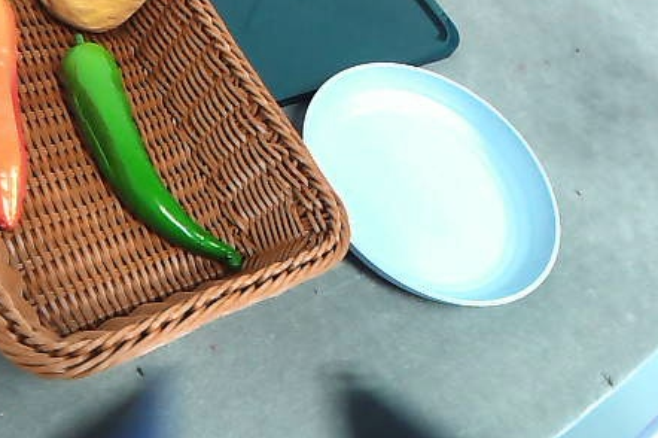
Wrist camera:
<question>To put the glossy dark green pepper @ (90,69) dead centre, is aiming the camera a bit more to the right the correct fix?</question>
<answer>no</answer>
<question>Which side edge of the frame is the plate @ (444,189) closest to: left or right?</question>
<answer>right</answer>
<question>After a quarter turn to the left, which edge would the basket @ (78,292) be closer to, the top or bottom?</question>
<answer>bottom</answer>
